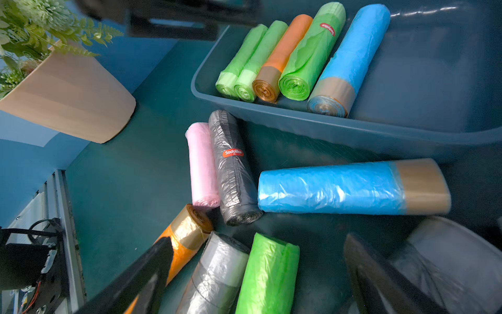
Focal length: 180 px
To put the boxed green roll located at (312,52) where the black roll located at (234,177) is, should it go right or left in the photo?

Left.

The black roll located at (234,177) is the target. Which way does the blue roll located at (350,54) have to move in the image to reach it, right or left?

Left.

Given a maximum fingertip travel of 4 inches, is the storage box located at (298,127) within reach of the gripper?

No.

